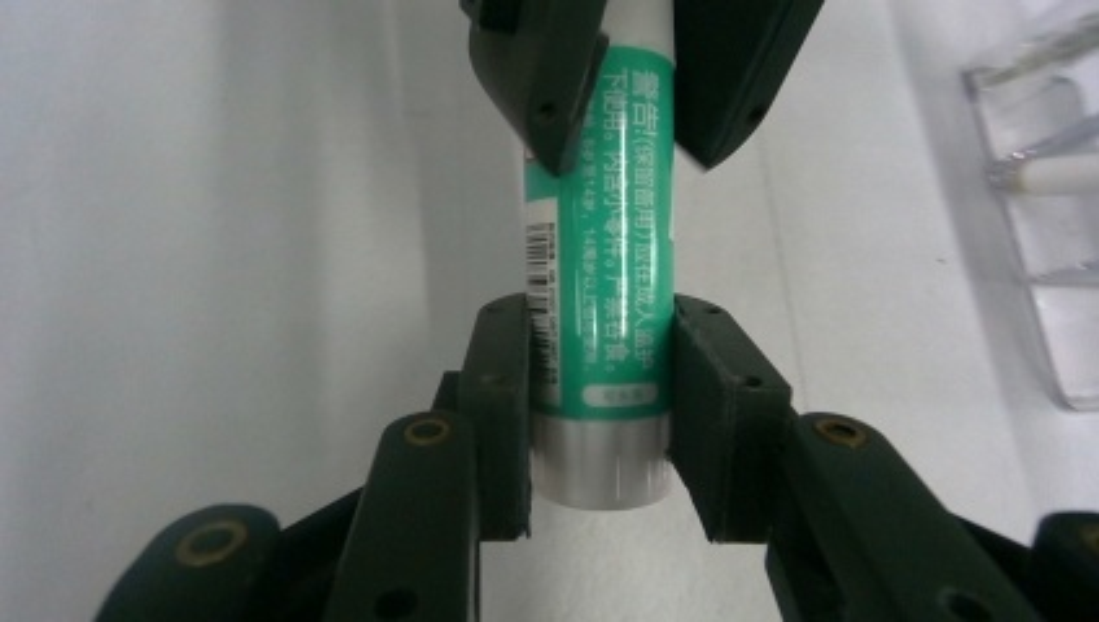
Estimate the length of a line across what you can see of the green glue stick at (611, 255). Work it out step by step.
Real size ≈ 2.0 cm
Opposite edges: (527, 255), (670, 255)
Apparent size = 670 - 527 = 143 px
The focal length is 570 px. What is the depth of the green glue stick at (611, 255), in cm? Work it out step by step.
Depth = focal length × real size / apparent size = 570 × 2.0 / 143 = 8.0 cm
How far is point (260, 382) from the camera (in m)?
0.122
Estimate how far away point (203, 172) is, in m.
0.129
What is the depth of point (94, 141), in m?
0.125
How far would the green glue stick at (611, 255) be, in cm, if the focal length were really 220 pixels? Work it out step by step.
Depth = focal length × real size / apparent size = 220 × 2.0 / 143 = 3.1 cm
